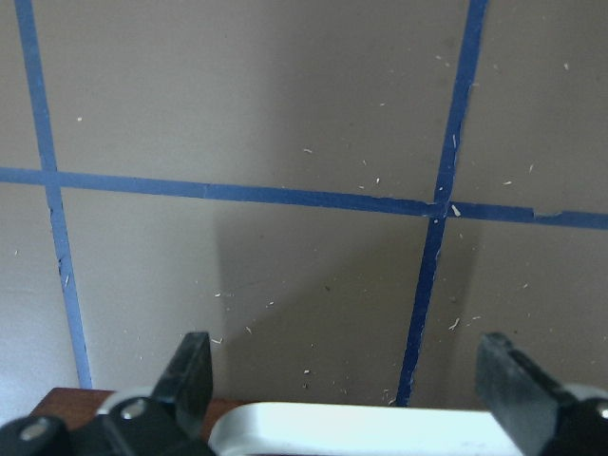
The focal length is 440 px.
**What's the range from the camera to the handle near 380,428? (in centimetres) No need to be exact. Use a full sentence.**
The camera sees the handle near 380,428 at a depth of 16 cm.

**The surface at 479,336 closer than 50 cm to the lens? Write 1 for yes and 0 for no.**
1

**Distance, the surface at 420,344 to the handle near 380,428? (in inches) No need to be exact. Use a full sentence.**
distance from the surface at 420,344 to the handle near 380,428 is roughly 6 in

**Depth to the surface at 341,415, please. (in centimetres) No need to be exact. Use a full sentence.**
From the viewpoint of this photo, the surface at 341,415 is 17 cm away.

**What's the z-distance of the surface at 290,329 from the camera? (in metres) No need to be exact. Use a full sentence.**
The surface at 290,329 sits 0.30 m from the camera.

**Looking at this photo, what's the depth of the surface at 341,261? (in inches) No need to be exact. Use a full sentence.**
The camera sees the surface at 341,261 at a depth of 11 in.

